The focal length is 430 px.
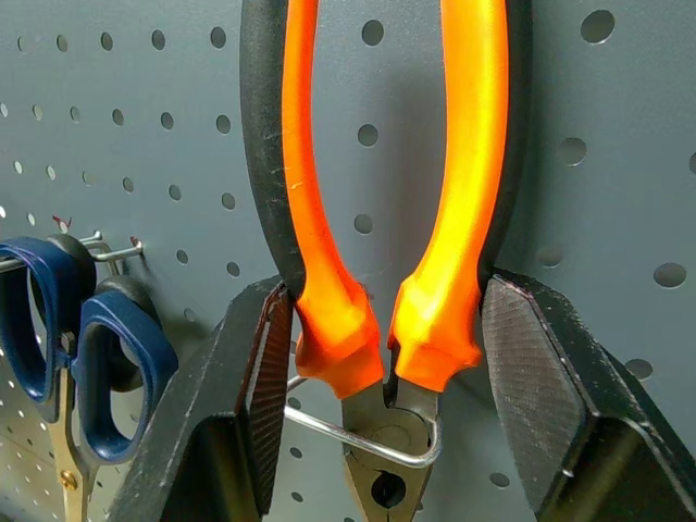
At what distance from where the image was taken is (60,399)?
0.563ft

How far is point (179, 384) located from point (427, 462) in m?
0.065

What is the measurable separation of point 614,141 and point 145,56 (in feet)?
0.460

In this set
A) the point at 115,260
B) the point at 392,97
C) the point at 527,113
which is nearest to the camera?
the point at 527,113

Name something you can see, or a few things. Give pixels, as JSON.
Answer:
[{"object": "wire hook", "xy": [375, 447]}]

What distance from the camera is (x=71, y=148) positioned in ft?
0.564

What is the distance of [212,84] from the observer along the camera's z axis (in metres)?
0.132

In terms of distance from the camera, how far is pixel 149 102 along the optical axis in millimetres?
145

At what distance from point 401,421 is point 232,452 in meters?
0.050

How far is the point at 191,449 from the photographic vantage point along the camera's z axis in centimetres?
5.7

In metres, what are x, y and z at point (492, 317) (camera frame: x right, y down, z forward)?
(0.032, 0.013, 0.093)

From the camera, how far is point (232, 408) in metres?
0.060

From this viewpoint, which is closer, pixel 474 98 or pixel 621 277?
pixel 474 98

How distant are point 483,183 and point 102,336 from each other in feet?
0.460

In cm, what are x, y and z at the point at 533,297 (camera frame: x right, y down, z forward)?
(3.5, 0.8, 8.0)

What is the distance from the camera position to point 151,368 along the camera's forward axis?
0.132 metres

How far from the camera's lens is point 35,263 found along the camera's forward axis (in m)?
0.145

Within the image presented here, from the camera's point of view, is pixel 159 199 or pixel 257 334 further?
pixel 159 199
